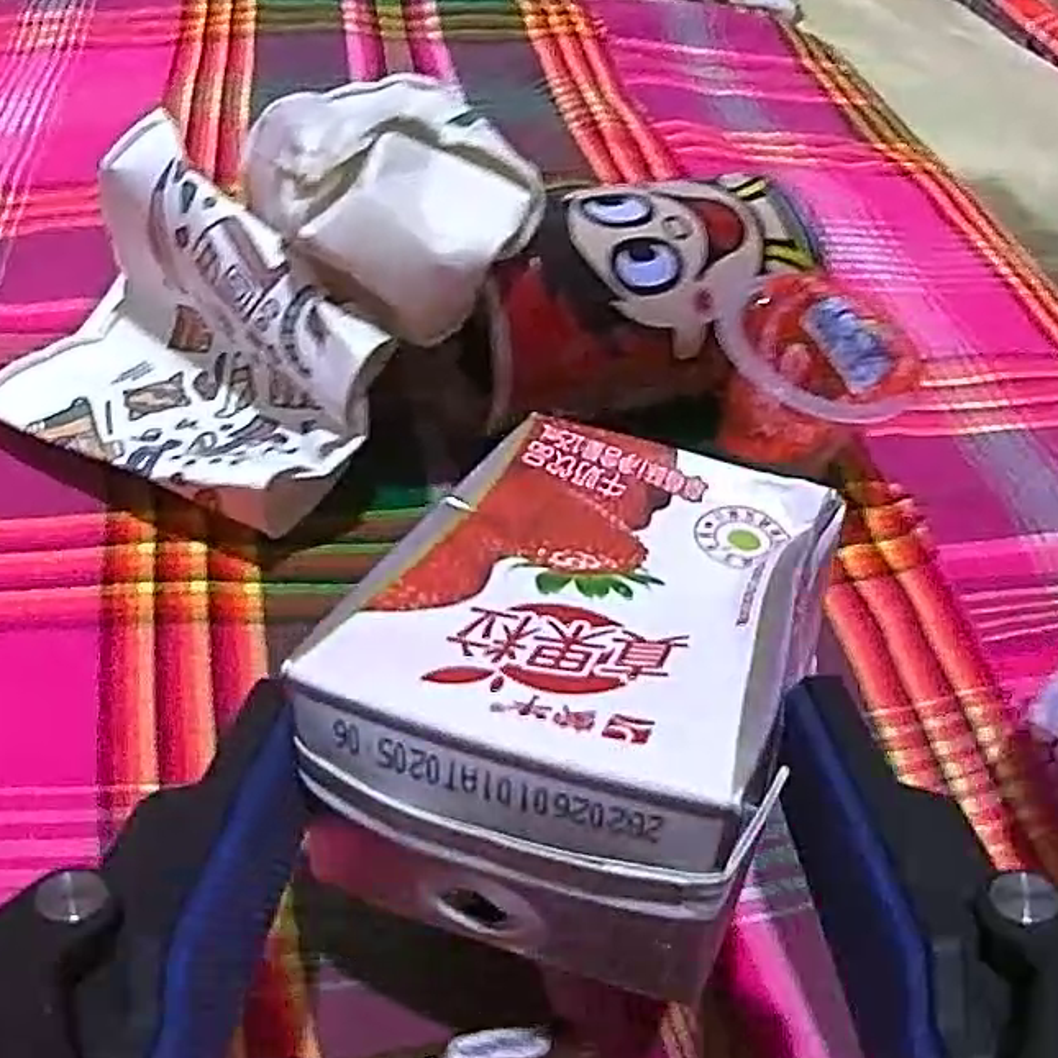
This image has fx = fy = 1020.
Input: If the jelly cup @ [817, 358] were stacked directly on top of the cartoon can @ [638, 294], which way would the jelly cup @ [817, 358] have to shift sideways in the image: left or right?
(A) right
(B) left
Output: B
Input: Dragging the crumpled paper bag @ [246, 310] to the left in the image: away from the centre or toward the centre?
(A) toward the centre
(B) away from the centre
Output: B
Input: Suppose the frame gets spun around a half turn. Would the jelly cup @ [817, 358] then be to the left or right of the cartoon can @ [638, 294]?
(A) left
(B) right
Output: A
